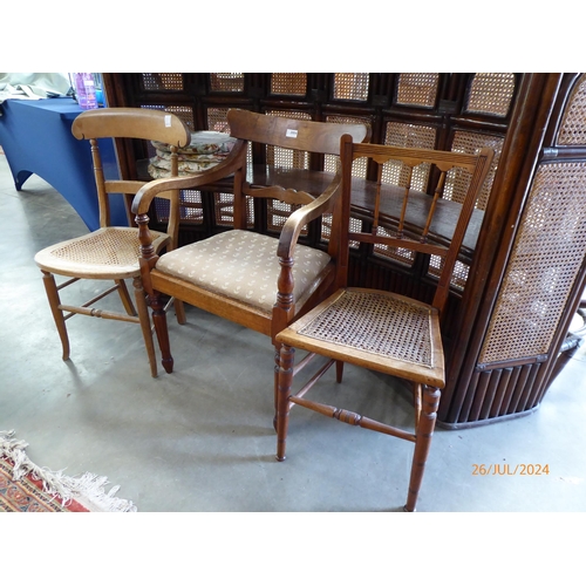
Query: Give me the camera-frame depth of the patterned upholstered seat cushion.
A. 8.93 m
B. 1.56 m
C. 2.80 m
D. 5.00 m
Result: B
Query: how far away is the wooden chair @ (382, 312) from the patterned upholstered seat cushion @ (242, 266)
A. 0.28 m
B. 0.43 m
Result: B
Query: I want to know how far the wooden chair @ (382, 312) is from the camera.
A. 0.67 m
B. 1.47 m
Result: B
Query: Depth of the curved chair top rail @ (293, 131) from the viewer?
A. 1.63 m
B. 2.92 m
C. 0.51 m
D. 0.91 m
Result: A
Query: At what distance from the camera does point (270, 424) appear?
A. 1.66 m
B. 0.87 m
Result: A
